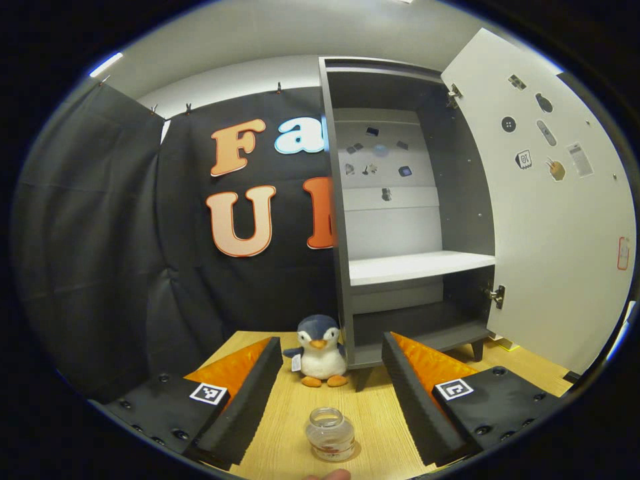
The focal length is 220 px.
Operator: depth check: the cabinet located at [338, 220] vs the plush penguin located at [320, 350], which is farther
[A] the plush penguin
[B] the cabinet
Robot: A
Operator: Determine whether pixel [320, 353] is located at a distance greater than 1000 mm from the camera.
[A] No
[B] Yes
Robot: A
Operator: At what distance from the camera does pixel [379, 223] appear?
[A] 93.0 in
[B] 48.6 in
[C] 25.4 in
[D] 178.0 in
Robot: C
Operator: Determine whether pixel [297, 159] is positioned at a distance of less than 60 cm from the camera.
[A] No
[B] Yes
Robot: A
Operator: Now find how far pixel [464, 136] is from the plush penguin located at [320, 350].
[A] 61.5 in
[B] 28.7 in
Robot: B
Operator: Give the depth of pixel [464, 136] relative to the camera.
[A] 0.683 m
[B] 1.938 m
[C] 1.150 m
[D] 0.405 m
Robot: D
